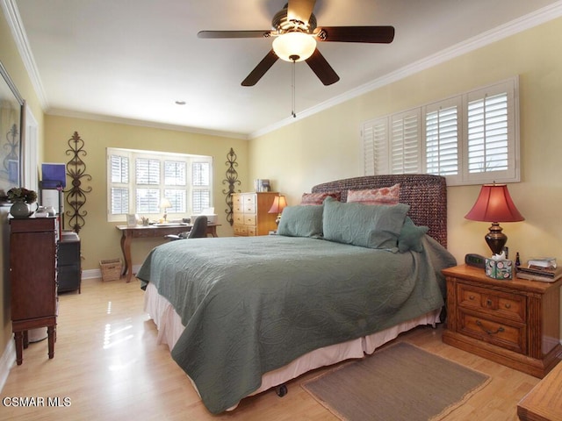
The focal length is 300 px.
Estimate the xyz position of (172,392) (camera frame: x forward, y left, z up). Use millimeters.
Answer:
(1759, 635, -1067)

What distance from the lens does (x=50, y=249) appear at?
2.15 m

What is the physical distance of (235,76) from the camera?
3354 millimetres

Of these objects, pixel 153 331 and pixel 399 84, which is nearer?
pixel 153 331

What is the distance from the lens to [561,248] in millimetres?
2180

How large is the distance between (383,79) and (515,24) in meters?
1.25

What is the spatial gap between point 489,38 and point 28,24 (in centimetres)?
375

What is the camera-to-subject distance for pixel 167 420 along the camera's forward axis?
1.52m

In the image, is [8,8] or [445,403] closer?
[445,403]

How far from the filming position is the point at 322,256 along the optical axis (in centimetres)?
207

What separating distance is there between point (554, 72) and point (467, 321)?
195cm

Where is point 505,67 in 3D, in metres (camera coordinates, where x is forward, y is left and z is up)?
(2.47, -1.84, 1.18)

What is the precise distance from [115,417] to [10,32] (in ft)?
9.38

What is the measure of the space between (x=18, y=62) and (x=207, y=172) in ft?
11.2

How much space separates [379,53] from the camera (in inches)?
113

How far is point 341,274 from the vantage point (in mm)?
1932

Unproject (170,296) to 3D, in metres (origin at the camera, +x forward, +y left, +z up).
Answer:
(2.23, 0.82, -0.64)

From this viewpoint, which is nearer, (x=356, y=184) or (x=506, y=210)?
(x=506, y=210)

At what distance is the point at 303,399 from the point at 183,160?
193 inches

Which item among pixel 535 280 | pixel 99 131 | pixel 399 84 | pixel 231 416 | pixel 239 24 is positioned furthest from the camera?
pixel 99 131

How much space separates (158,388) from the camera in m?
1.80

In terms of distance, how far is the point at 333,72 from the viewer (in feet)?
7.75

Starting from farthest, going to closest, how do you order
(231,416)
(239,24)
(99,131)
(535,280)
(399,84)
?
(99,131)
(399,84)
(239,24)
(535,280)
(231,416)
